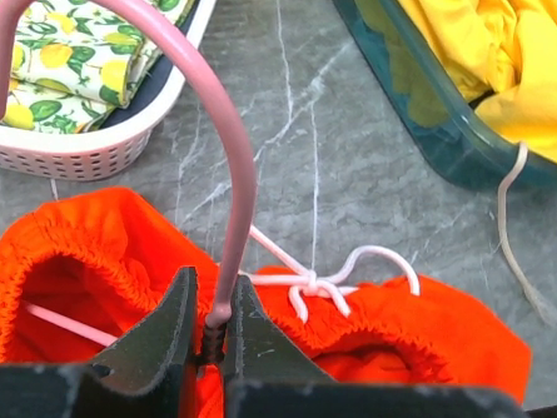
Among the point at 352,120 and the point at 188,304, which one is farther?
the point at 352,120

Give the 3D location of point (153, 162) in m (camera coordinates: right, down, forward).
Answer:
(-0.095, -0.035, 0.367)

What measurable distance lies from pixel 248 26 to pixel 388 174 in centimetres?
18.6

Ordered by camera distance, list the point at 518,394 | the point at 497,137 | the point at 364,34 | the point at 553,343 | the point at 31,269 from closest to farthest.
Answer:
the point at 31,269 → the point at 518,394 → the point at 497,137 → the point at 553,343 → the point at 364,34

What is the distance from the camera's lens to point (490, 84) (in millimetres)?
365

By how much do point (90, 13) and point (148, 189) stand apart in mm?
147

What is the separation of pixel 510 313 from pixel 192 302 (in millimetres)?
345

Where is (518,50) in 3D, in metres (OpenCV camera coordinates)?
(0.165, -0.109, 0.353)

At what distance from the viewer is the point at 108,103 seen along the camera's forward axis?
342 mm

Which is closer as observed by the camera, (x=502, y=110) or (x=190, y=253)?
(x=190, y=253)

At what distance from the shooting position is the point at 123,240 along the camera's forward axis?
0.26 metres

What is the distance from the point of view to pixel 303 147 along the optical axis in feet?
1.34

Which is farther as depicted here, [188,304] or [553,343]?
[553,343]

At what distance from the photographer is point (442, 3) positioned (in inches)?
13.89

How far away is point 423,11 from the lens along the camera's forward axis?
1.198 feet

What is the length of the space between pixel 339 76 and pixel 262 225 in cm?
17.1

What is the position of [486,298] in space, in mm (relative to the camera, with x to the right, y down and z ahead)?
(160, 70, 389)

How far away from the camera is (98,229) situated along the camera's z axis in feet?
0.82

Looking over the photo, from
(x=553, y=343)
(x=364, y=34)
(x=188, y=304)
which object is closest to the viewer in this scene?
(x=188, y=304)

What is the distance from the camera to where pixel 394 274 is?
1.239 ft

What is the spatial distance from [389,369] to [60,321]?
0.19m

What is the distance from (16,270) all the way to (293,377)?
0.22 m

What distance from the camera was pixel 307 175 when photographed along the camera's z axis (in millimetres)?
397
